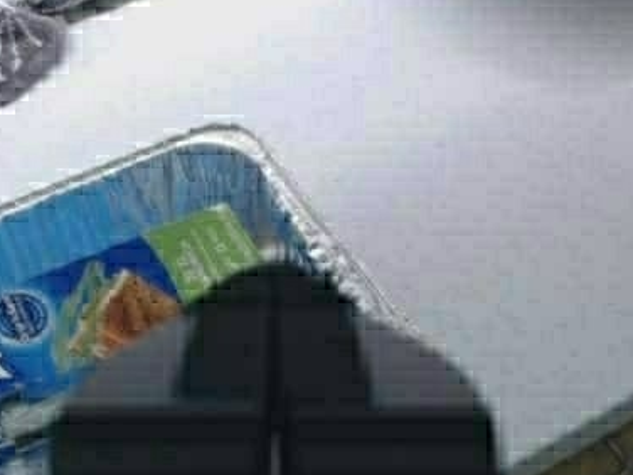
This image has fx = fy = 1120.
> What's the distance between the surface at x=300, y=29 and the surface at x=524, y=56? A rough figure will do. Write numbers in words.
One hundred sixty millimetres
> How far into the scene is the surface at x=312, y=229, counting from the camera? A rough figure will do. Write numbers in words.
Six hundred seven millimetres
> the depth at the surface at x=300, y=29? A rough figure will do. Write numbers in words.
Eight hundred seven millimetres
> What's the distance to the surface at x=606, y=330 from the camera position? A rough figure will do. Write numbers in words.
Six hundred thirty millimetres
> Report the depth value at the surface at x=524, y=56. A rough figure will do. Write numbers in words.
Seven hundred eighty-six millimetres
